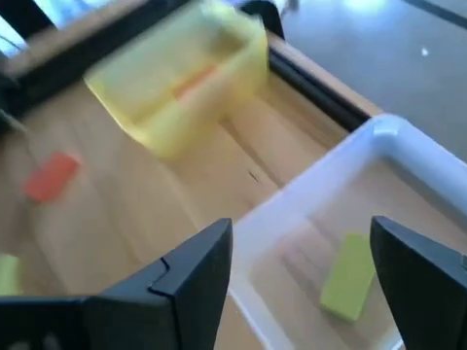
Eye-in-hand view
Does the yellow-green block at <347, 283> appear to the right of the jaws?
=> yes
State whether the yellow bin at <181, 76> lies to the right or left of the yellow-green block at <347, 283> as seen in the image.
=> left
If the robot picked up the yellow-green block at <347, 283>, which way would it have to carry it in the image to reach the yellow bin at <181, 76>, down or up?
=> up
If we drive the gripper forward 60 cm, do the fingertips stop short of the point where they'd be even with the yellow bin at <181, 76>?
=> no
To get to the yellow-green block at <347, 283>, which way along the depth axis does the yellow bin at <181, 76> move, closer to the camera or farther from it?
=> closer
